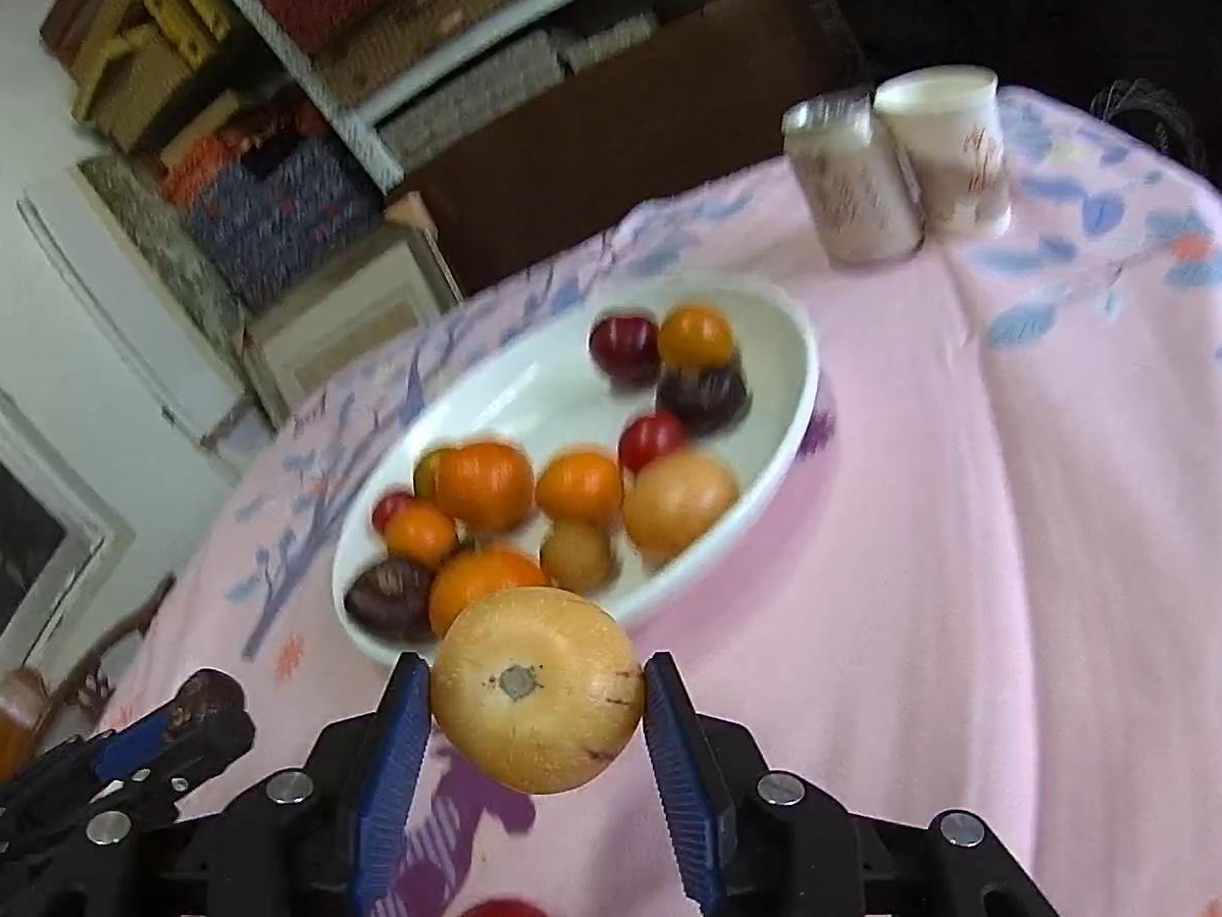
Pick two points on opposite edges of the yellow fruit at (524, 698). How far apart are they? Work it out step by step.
Physical size ≈ 3.8 cm
Edges: (468, 759), (606, 612)
Size in the image = √((606 − 468)² + (759 − 612)²) = 202 px
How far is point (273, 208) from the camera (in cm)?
130.1
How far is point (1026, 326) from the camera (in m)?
0.201
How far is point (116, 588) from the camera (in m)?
1.161
